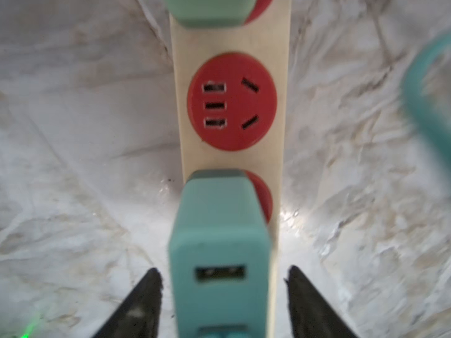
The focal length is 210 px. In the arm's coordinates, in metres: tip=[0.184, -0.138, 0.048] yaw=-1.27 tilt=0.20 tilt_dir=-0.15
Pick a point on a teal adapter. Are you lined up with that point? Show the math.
Teal adapter: pixel (220, 243)
Going straight down, the gripper lands at: (219, 224)
Gap right in the picture ≈ -0.004 m
Gap up in the picture ≈ 0.044 m (as if seen from straight overhead; perspective puts the point's pixel below the landing spot)
Picture right, in the arm's axes = (cos(yaw), sin(yaw)) = (cos(-1.27), sin(-1.27)) = (0.296, -0.955)
Picture up, in the arm's axes = (-sin(yaw), cos(yaw)) = (0.955, 0.296)
Move = gap right * picture right + gap up * picture up = -0.004 * (0.296, -0.955) + 0.044 * (0.955, 0.296) = (0.041, 0.017) m
New position = tip + move = (0.184, -0.138) + (0.041, 0.017) = (0.225, -0.121) m
Length of the move = sqrt(0.041^2 + 0.017^2) = 0.044 m
Lined up (within 0.02 m)? 0.044 >= 0.02, so no
